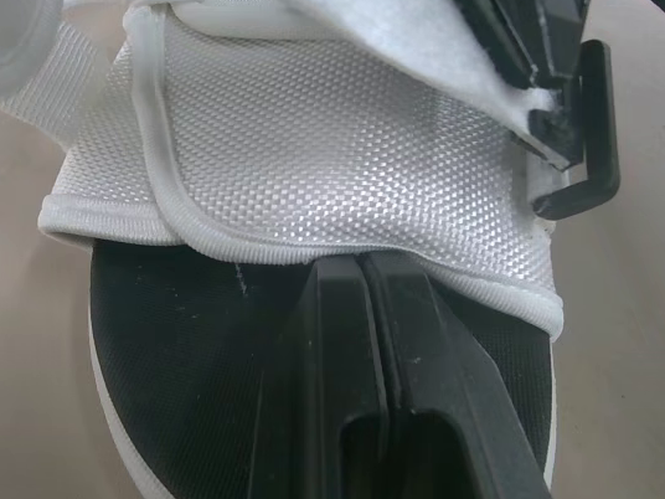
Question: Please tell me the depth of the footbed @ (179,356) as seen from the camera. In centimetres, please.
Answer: Looking through the camera, the footbed @ (179,356) is about 9.5 centimetres away.

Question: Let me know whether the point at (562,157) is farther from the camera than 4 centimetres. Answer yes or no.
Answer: Yes

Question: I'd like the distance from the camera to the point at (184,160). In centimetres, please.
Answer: The point at (184,160) appears at a camera distance of 9.3 centimetres.

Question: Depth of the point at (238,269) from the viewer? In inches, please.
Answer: From the lens, the point at (238,269) is about 4.0 inches away.

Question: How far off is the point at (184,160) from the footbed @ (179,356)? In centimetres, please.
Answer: The 3D distance between the footbed @ (179,356) and the point at (184,160) comes to 3.8 centimetres.

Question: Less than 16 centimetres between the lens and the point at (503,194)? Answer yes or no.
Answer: Yes

